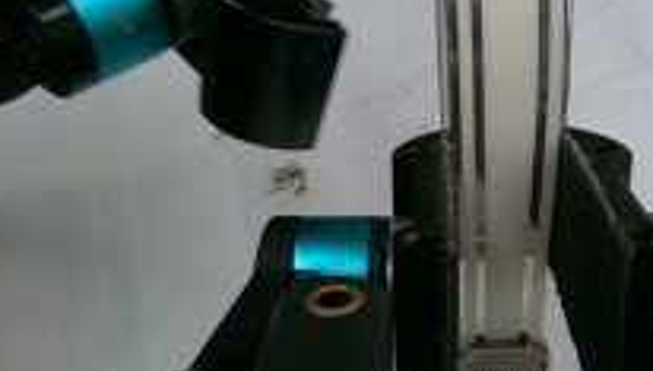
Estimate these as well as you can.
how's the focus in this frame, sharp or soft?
Soft and a bit blurry.
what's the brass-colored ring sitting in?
The brass-colored ring is set in a dark part near the bottom of the photo.
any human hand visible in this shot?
No, there's no human hand in view.
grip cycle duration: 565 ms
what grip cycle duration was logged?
The logged grip cycle duration was 565 ms.
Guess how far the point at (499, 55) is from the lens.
About 3.3 inches
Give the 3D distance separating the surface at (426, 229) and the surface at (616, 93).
About 12.4 inches
